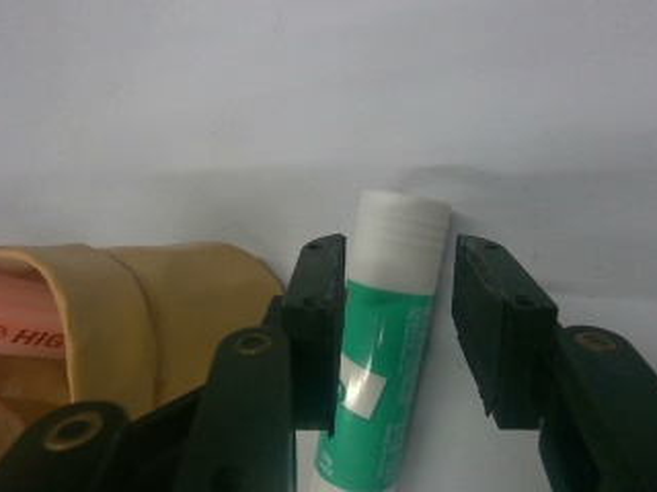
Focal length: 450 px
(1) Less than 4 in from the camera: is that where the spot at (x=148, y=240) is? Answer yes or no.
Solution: no
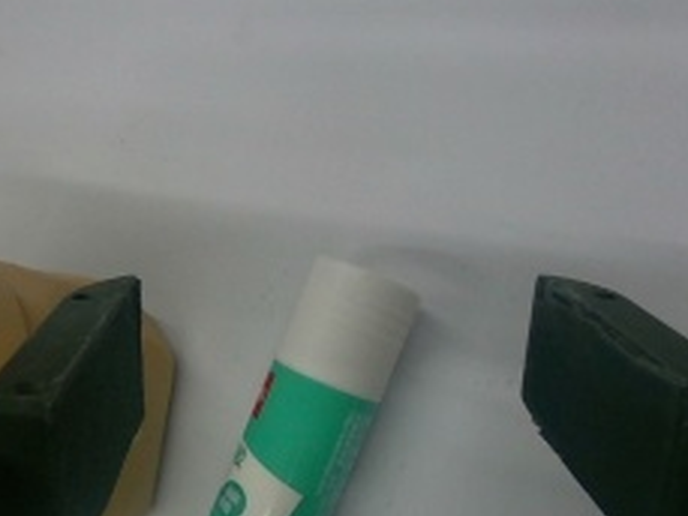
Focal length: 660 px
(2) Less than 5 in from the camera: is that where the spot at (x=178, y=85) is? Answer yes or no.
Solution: no
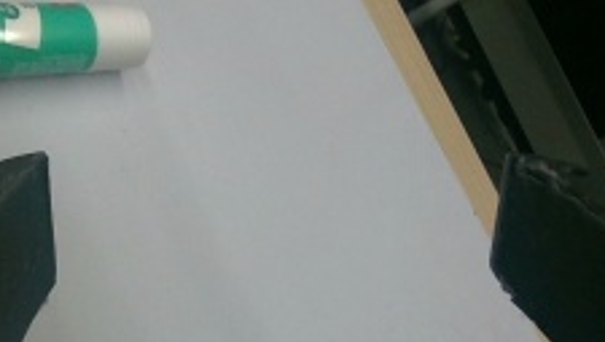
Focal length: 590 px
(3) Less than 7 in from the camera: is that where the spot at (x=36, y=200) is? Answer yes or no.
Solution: yes
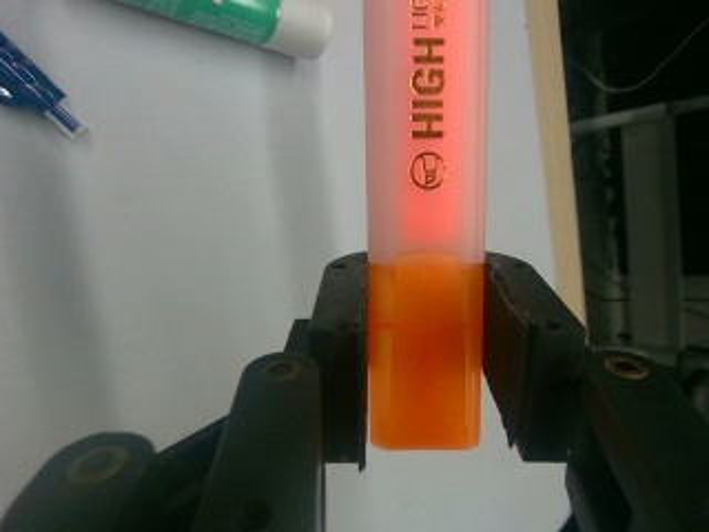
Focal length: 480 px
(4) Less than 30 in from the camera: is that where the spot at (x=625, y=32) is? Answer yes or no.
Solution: no
